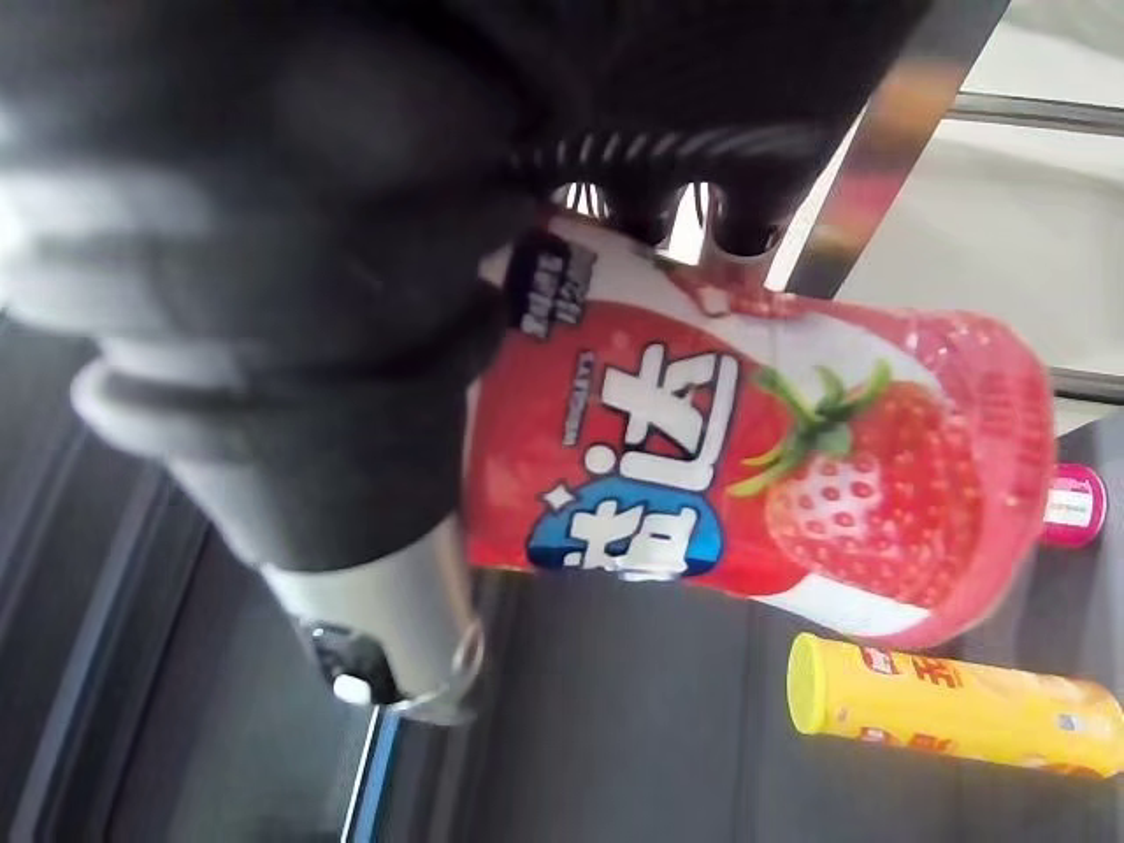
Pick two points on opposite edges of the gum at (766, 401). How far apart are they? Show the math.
Actual span ≈ 5.3 cm
Edges: (729, 595), (787, 295)
Apparent span = √((787 − 729)² + (595 − 295)²) = 306 px
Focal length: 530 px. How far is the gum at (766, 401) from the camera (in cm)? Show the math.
Depth = focal length × actual span ÷ apparent span = 530 × 5.3 ÷ 306 = 9.2 cm
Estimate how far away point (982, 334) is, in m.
0.09
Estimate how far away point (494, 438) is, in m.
0.08
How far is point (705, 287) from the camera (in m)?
0.09
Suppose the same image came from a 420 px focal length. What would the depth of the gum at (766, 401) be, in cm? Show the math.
Depth = focal length × actual span ÷ apparent span = 420 × 5.3 ÷ 306 = 7.3 cm
